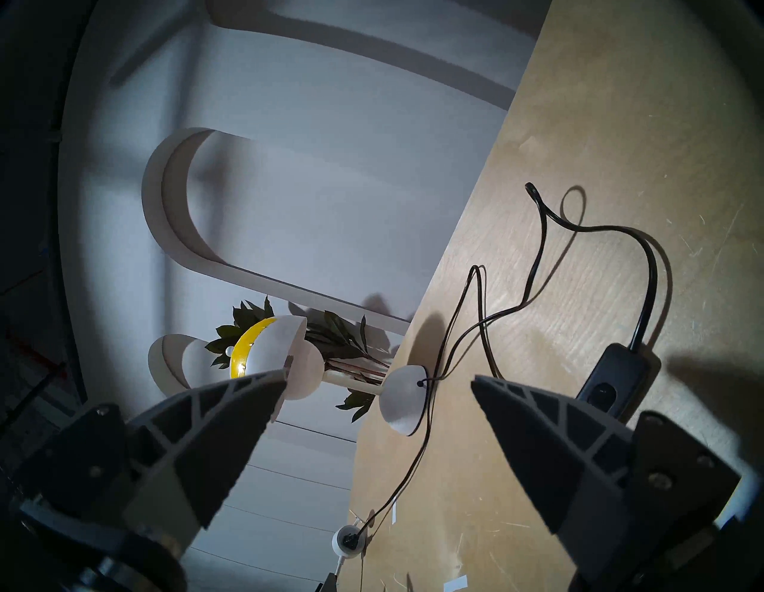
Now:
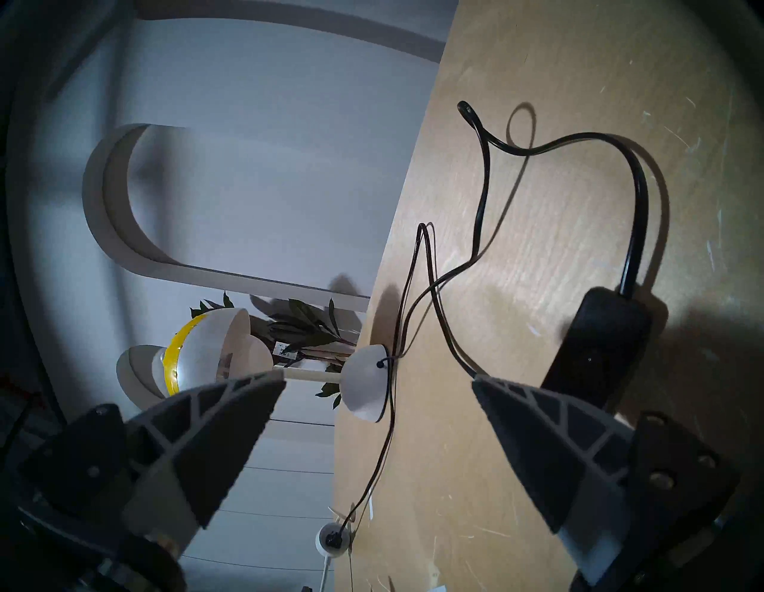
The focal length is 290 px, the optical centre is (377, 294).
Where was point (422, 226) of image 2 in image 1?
[475, 267]
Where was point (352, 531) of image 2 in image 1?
[369, 536]
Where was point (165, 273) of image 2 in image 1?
[212, 271]
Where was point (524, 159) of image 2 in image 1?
[573, 233]
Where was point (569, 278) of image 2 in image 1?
[597, 333]
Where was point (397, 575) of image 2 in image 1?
[417, 571]
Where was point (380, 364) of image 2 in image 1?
[420, 384]
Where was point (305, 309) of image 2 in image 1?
[338, 322]
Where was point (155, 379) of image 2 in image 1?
[184, 369]
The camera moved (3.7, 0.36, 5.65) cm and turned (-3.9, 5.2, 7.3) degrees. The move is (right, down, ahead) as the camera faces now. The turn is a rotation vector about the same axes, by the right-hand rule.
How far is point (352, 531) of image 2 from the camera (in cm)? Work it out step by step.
Same point in image 1: (369, 536)
Lens distortion: too large to triangulate
Depth ≈ 45.3 cm
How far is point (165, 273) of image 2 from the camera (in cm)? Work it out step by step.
Same point in image 1: (212, 271)
Lens distortion: too large to triangulate
Depth ≈ 153.7 cm
